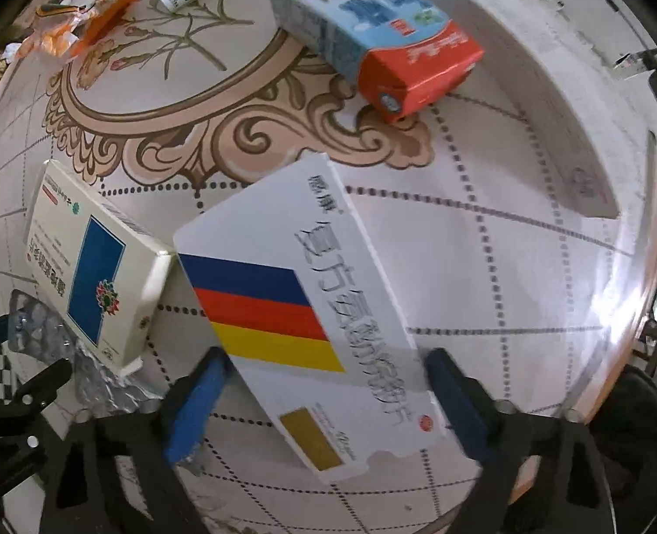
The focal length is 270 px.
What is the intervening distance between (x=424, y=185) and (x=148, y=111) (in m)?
0.303

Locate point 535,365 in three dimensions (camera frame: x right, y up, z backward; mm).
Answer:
(249, -115, -237)

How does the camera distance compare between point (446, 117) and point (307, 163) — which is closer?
point (307, 163)

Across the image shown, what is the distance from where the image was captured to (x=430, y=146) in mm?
220

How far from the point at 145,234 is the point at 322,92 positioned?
0.693 ft

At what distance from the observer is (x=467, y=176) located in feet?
0.728

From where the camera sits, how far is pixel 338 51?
17.5cm

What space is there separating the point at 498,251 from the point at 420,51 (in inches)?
7.61

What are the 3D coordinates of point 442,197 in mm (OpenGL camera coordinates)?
(102, 63, -224)

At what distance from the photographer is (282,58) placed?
211mm

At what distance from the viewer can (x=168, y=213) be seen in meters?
0.225

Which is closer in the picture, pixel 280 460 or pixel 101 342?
pixel 101 342

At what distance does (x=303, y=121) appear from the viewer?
21.8 cm

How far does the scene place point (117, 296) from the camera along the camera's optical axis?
0.637 feet

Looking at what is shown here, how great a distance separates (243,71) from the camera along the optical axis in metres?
0.212

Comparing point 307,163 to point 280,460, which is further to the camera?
point 280,460

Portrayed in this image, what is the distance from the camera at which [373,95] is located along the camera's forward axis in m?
0.197

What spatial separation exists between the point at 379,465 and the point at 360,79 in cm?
39.5

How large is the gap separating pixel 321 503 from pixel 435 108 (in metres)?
0.479

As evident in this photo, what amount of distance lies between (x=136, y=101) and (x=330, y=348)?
1.133ft

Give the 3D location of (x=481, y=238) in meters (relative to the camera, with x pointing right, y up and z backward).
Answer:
(0.145, 0.028, -0.226)
